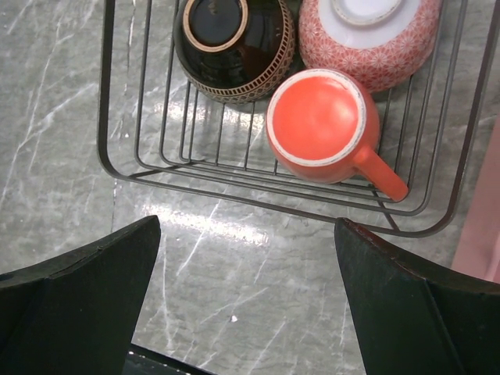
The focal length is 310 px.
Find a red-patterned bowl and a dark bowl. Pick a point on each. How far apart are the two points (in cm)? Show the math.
Red-patterned bowl: pixel (377, 41), depth ~ 21.8 cm
Dark bowl: pixel (235, 44), depth ~ 23.3 cm
Offset across the image ~ 10.3 cm
Depth offset = 23.3 - 21.8 = 1.5 cm
Straight-line distance = sqrt(offset across the image**2 + depth offset**2) = sqrt(10.3**2 + 1.5**2) = 10.4 cm
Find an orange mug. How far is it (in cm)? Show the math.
Pixel: (322, 116)
Edge pixels: (281, 162), (379, 125)
Size in pixels = sqrt((379 - 281)**2 + (162 - 125)**2) = 105 px
Real size ~ 6.3 cm
Depth = focal length * real size / size in pixels = 310 * 6.3 / 105 = 18.6 cm
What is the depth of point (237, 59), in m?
0.243
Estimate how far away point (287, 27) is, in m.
0.253
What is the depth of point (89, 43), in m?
0.370
